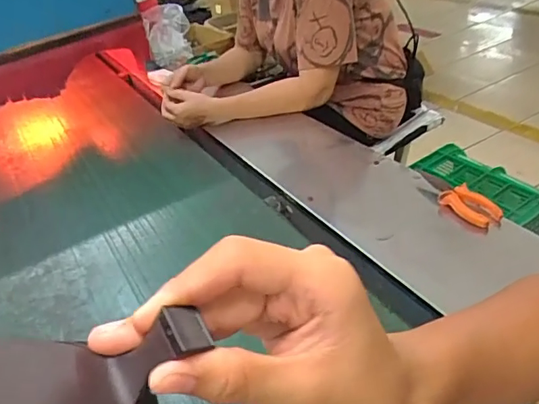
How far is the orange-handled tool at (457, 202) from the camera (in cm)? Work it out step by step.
Edges: (420, 187), (484, 228)
Physical span across the view ≈ 11.6 cm
Span in the image = sqrt((484 - 420)^2 + (228 - 187)^2) = 76 px
Focal length ≈ 500 px
Distance from the camera = focal length * physical span / span in the image = 500 * 11.6 / 76 = 76.3 cm
